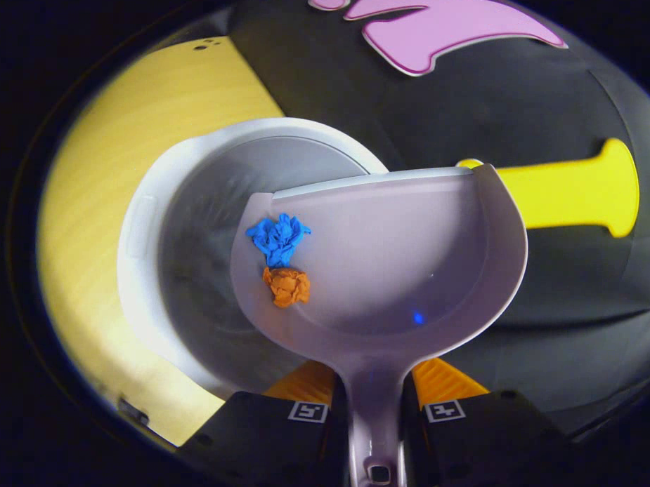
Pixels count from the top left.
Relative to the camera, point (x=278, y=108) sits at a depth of 0.465m.
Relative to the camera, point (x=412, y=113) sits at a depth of 0.340m.
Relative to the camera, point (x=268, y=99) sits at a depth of 0.429m.
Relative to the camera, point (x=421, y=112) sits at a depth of 0.329m.
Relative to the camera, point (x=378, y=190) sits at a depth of 0.161m.
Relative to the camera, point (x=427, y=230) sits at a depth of 0.152m.
